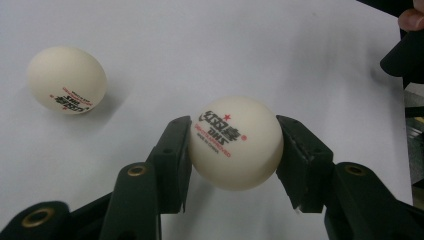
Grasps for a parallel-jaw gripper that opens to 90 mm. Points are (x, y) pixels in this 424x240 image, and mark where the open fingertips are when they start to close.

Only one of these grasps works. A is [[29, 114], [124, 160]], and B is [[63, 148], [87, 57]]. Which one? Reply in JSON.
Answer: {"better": "B", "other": "slips"}

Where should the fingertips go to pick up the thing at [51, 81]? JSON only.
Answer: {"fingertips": [[21, 100], [118, 116]]}

